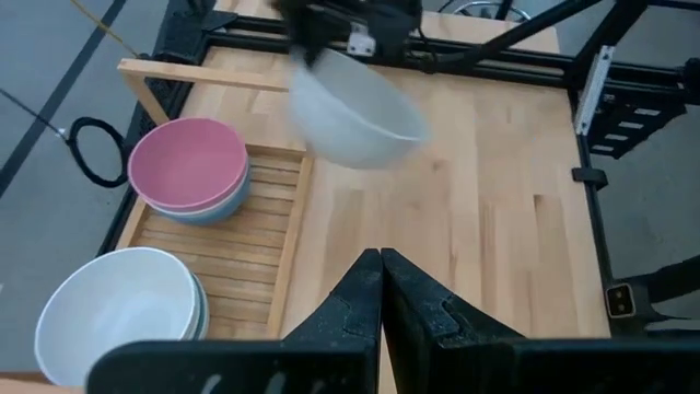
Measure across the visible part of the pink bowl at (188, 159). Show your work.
Real span ≈ 14.7 cm
Edges: (128, 165), (245, 165)
Span in the image = 245 - 128 = 117 px
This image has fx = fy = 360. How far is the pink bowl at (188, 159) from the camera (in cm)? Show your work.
Distance = focal length * real span / span in the image = 360 * 14.7 / 117 = 45.2 cm
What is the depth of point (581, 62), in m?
0.648
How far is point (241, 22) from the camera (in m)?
0.713
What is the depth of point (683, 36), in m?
2.066
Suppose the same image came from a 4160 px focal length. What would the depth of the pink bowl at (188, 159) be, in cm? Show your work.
Distance = focal length * real span / span in the image = 4160 * 14.7 / 117 = 522.7 cm
